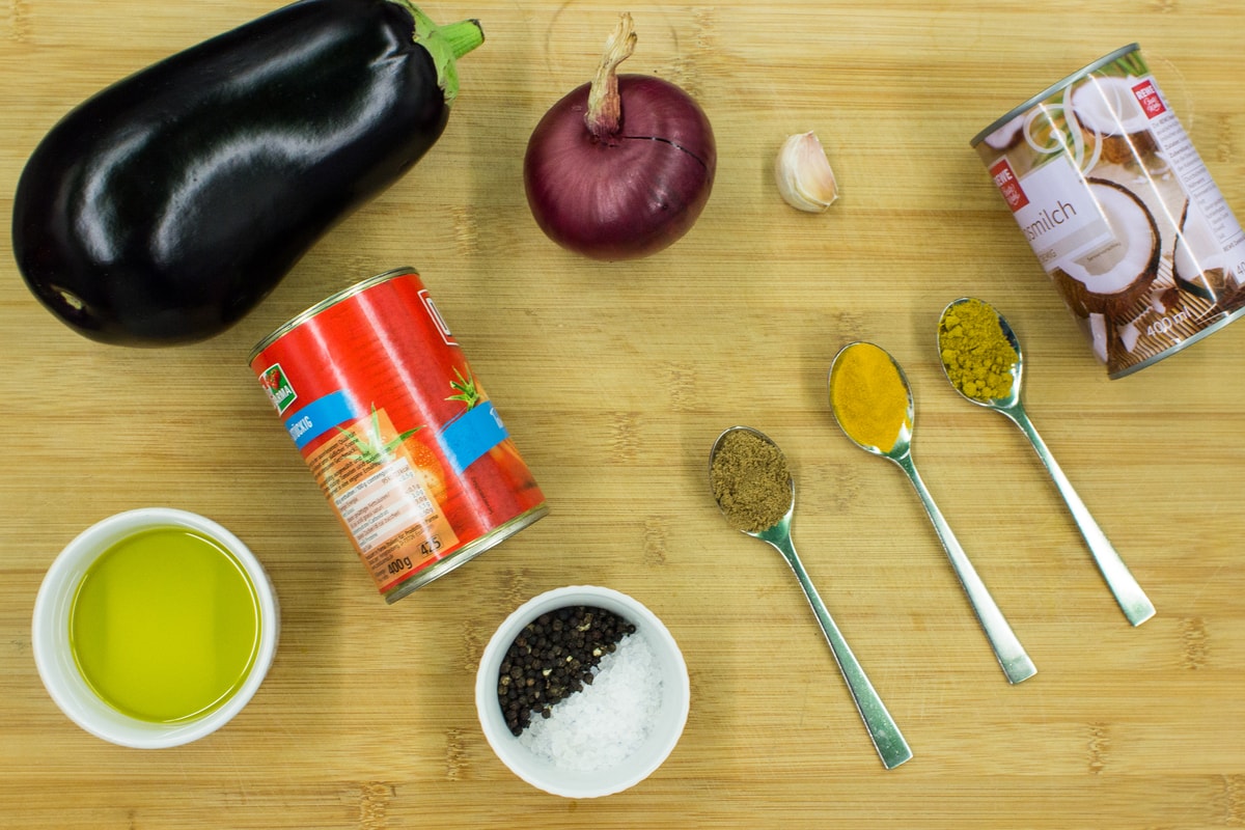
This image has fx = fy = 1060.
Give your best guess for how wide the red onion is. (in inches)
2.8

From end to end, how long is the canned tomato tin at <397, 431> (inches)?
4.1

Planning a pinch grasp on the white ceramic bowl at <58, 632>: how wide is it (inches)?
3.5

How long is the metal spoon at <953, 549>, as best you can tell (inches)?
6.1

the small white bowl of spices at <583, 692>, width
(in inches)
3.2

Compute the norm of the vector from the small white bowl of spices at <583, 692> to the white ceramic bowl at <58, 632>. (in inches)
7.6

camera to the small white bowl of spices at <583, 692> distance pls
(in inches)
16.0

